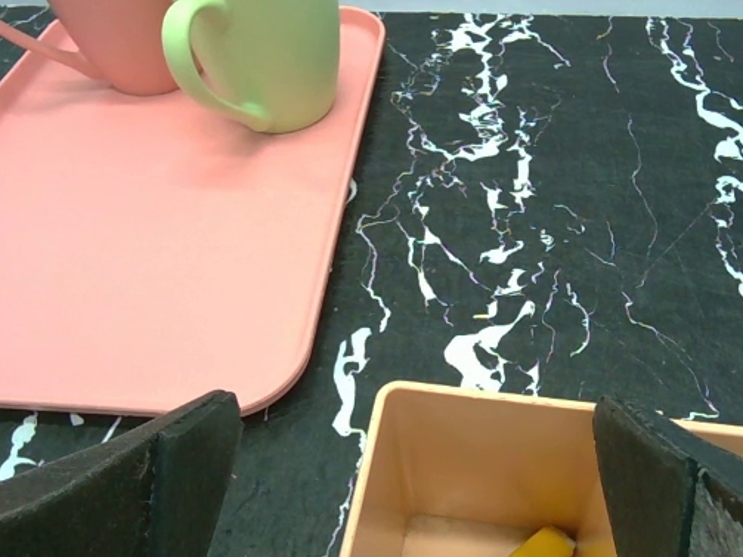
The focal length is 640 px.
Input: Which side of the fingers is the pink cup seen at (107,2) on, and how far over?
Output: The TCP must translate sideways to align with the pink cup seen at (107,2), by 0.165 meters to the left.
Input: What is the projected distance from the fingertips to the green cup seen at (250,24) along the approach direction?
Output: Projected onto the approach axis, the distance from the fingertips to the green cup seen at (250,24) comes to 0.219 meters.
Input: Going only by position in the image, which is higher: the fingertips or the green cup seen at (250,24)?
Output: In the image, the green cup seen at (250,24) appears higher than the fingertips.
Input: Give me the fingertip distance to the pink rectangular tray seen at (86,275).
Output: Distance from the claw tips to the pink rectangular tray is estimated at 0.223 meters.
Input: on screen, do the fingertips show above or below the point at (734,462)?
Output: In the camera image, the fingertips are above the point at (734,462).
